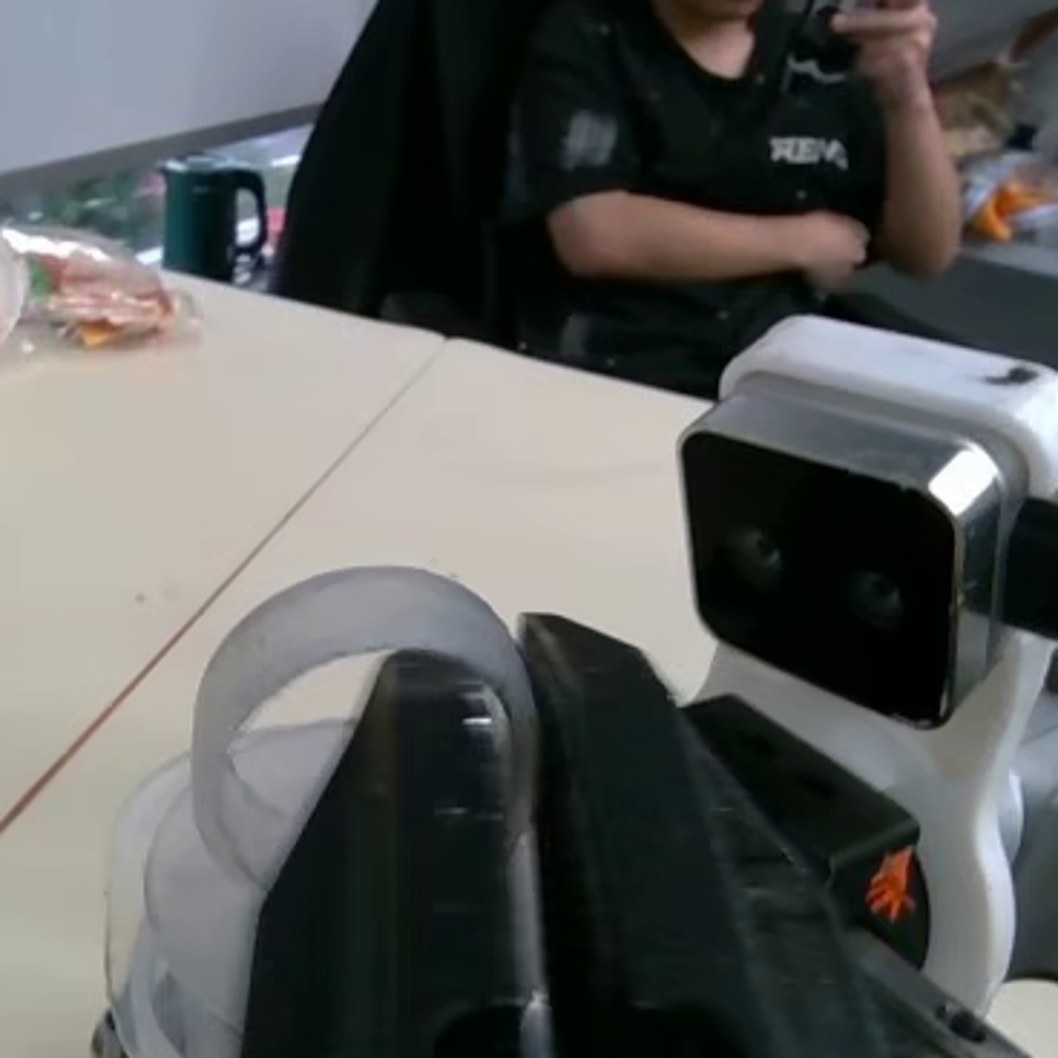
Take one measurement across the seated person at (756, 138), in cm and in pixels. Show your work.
Actual size ≈ 43.4 cm
Endpoints: (507, 138), (944, 138)
Apparent size = 944 − 507 = 437 px
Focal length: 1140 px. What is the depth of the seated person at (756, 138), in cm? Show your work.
Distance from the camera = focal length × actual size / apparent size = 1140 × 43.4 / 437 = 113.2 cm
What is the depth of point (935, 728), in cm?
14.9
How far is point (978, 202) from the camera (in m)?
1.41
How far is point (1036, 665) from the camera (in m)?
0.16
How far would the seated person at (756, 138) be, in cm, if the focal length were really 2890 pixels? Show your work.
Distance from the camera = focal length × actual size / apparent size = 2890 × 43.4 / 437 = 287.0 cm
